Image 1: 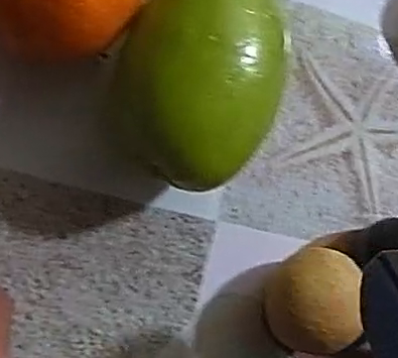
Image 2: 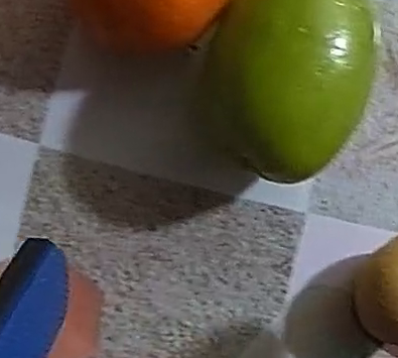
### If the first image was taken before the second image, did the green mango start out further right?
no

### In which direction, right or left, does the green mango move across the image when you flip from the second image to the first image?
left

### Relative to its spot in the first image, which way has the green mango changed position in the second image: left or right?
right

